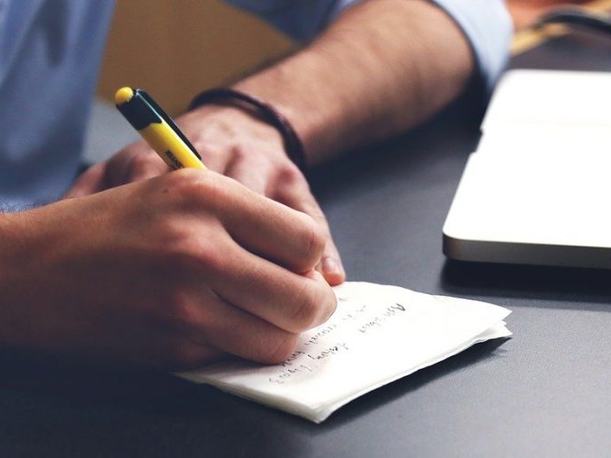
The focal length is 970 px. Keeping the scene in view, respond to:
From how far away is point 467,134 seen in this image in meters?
0.79

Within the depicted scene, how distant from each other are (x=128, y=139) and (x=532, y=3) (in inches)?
31.1

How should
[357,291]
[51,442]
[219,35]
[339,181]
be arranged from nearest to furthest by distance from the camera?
1. [51,442]
2. [357,291]
3. [339,181]
4. [219,35]

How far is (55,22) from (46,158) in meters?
0.13

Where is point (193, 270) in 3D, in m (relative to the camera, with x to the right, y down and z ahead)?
(-0.05, 0.02, 0.42)

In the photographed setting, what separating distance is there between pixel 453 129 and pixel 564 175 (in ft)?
0.67

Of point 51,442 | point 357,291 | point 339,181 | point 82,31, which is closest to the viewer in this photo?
point 51,442

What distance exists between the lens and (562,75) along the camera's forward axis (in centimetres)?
85

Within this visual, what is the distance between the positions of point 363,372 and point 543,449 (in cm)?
8

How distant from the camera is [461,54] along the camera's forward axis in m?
0.84

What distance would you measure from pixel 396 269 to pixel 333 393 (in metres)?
0.16

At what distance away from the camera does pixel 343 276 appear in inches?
20.5

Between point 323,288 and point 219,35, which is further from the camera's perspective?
point 219,35

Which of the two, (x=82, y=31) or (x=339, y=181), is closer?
(x=339, y=181)

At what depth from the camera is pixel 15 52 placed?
0.83 metres

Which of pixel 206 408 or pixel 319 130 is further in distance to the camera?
pixel 319 130

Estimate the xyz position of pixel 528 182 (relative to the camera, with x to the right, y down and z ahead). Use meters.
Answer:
(0.14, -0.03, 0.60)

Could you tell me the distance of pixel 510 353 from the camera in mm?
461

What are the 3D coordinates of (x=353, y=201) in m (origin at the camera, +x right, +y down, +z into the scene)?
(0.03, -0.02, 0.66)

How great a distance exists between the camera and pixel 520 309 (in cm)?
50

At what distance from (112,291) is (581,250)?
249 millimetres

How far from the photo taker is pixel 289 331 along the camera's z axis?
439 mm

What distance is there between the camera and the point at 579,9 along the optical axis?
43.5 inches
